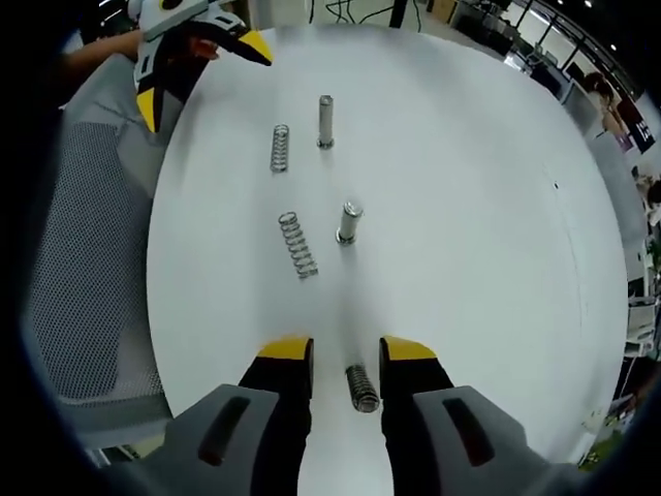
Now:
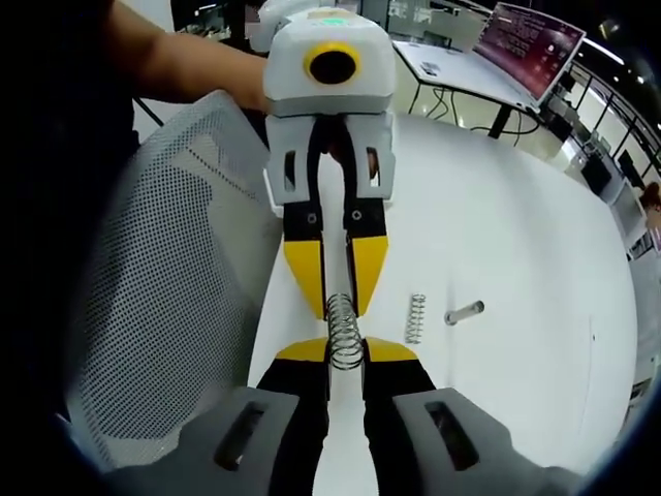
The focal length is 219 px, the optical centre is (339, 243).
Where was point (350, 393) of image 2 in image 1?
[224, 239]
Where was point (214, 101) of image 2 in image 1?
[109, 66]
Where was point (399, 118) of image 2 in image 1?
[280, 32]
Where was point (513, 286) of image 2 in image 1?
[410, 114]
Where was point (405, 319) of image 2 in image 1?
[271, 154]
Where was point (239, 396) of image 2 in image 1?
on the gripper
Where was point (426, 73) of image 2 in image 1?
out of view
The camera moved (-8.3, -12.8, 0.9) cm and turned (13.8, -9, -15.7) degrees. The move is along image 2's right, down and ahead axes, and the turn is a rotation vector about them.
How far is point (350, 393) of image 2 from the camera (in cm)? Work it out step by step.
Same point in image 1: (224, 239)
Lens distortion: too large to triangulate
Estimated depth: about 17.4 cm
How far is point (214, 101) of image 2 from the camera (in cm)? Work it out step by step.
Same point in image 1: (109, 66)
Lens distortion: too large to triangulate
Estimated depth: about 15.8 cm
